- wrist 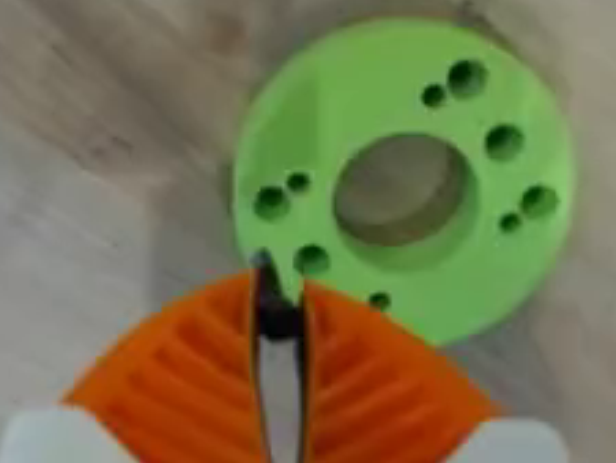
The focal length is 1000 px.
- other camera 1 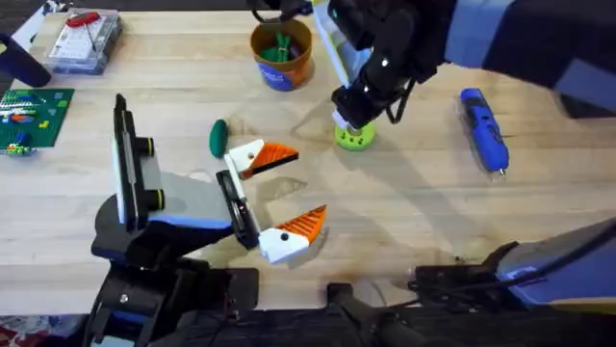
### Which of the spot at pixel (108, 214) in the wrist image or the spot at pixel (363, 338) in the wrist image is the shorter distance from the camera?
the spot at pixel (363, 338) in the wrist image

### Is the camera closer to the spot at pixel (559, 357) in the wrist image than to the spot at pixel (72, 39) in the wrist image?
no

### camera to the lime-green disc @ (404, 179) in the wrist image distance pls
approx. 0.278 m

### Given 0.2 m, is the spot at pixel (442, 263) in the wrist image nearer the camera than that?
no

